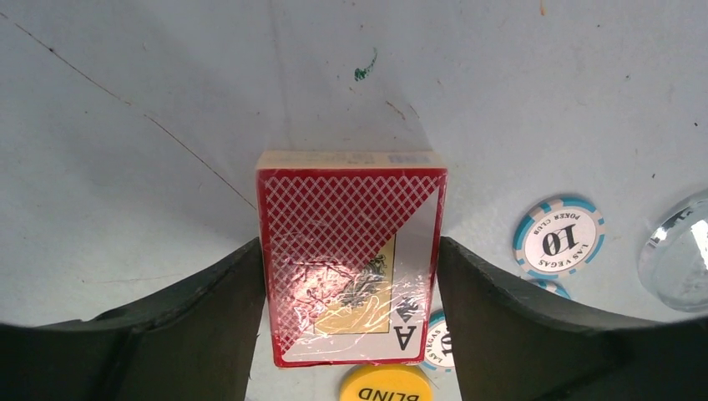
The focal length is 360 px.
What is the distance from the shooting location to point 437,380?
0.19 m

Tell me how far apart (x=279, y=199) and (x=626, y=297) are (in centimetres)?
17.6

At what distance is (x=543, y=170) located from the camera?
0.478ft

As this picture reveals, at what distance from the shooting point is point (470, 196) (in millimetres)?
149

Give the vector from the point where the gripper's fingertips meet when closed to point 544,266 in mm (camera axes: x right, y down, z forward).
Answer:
(89, 12, 15)

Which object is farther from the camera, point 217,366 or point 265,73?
point 265,73

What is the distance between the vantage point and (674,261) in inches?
6.66

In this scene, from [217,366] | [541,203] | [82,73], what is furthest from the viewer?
[541,203]

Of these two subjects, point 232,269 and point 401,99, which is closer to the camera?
point 232,269

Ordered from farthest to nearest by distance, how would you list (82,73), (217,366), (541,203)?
1. (541,203)
2. (82,73)
3. (217,366)

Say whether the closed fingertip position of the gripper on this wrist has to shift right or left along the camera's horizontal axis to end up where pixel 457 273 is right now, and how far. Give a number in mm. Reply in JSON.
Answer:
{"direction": "right", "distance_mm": 35}

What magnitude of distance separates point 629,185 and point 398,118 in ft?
0.34

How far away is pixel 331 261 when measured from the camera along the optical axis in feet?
0.44

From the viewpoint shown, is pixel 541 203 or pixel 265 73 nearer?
pixel 265 73

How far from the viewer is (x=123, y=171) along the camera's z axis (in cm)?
13.6

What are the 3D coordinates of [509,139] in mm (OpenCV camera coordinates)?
(60, -24, 139)

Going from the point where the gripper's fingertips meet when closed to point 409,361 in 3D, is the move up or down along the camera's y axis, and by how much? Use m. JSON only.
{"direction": "down", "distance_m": 0.052}

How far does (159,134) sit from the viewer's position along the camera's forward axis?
131 mm

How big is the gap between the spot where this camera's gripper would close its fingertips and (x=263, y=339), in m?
0.07

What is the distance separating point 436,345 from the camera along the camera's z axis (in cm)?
17.9

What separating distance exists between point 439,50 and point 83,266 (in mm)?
168

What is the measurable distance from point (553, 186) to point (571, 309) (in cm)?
8.7

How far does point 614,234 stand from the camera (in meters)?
0.16

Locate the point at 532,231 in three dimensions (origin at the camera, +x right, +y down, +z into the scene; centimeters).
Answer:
(7.7, 1.3, 15.6)

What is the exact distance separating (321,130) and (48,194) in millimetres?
109

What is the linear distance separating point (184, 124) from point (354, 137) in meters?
0.06

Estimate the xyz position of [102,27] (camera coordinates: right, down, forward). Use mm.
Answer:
(-83, -57, 116)
